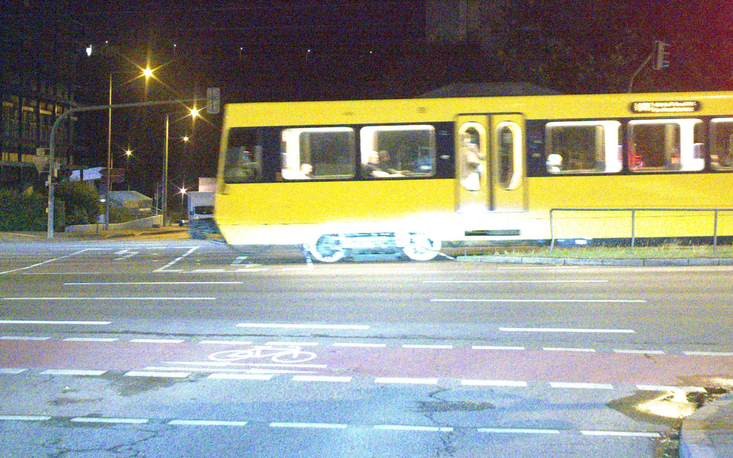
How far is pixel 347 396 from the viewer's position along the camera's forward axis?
10.5 meters

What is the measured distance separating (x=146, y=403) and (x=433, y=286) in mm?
12179

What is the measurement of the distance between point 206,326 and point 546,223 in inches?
534

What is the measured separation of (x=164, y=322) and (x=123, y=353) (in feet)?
10.1

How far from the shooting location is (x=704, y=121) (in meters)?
27.7

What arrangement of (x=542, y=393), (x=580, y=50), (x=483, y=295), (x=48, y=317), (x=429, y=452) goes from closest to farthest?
(x=429, y=452) → (x=542, y=393) → (x=48, y=317) → (x=483, y=295) → (x=580, y=50)

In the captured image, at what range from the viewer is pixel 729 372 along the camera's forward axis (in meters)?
12.3

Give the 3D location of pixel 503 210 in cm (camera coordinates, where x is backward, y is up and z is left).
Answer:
(-2803, 38, -284)

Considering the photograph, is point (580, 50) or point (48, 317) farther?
point (580, 50)

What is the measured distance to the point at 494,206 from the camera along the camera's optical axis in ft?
92.0

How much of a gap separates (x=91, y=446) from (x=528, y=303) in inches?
440

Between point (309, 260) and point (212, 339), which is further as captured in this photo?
point (309, 260)

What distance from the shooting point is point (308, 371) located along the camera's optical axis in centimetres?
1196

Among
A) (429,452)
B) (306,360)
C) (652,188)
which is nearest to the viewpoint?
(429,452)

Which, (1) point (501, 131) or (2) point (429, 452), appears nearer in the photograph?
(2) point (429, 452)

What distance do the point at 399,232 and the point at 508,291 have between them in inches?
299

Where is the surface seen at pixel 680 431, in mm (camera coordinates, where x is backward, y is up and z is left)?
(-9382, -1398, -2189)

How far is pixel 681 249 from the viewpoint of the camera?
25.8m

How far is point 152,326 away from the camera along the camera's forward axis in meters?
15.7

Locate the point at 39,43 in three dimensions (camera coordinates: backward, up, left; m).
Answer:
(-72.70, 9.95, 17.64)

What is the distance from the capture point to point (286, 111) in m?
28.4

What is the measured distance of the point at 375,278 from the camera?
23.4 m

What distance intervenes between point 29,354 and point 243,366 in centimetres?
224
